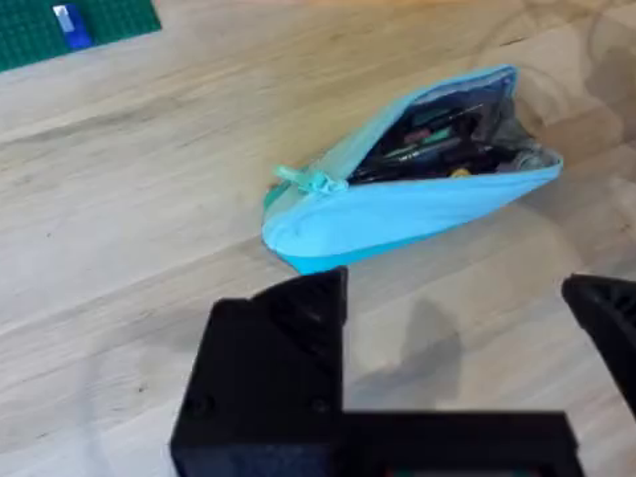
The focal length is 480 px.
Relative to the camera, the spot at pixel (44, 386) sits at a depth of 14 inches.
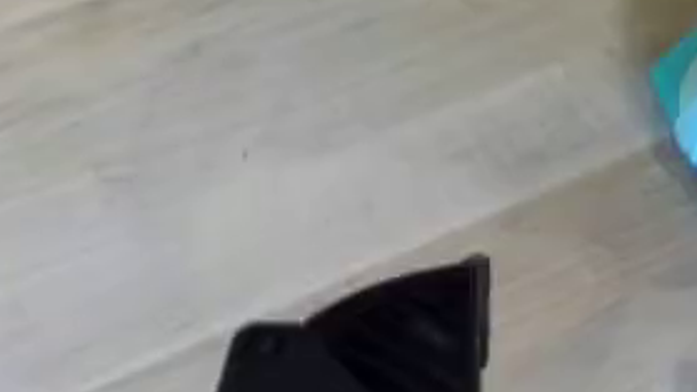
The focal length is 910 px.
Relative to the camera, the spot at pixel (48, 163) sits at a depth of 14 inches.
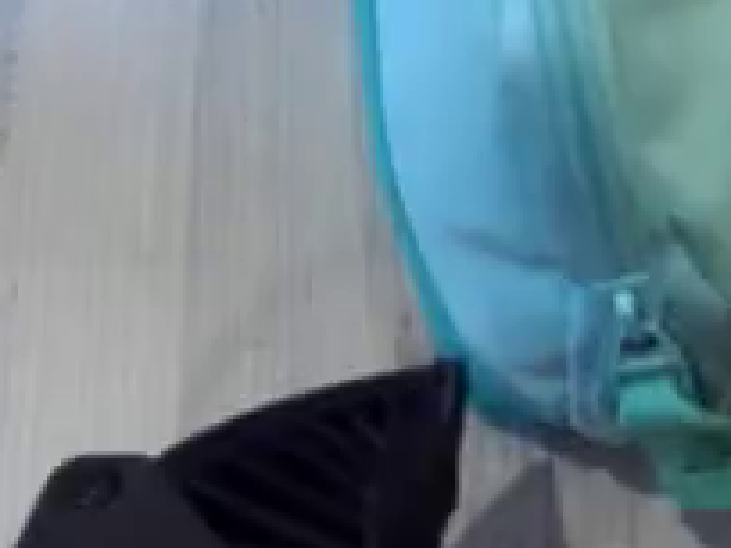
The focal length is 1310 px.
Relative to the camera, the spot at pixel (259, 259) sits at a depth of 11 inches.
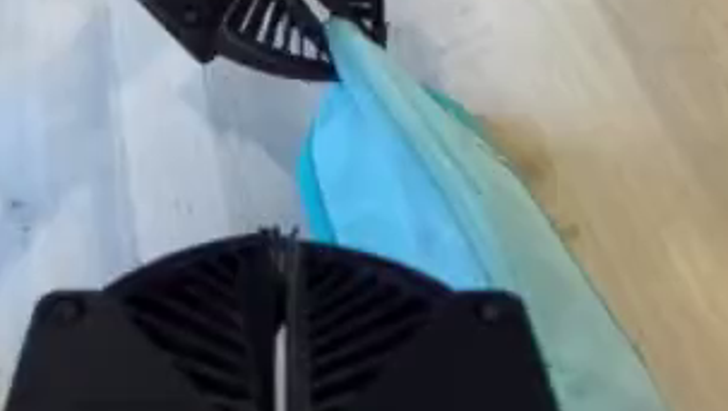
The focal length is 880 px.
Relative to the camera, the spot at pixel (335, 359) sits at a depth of 6 inches.
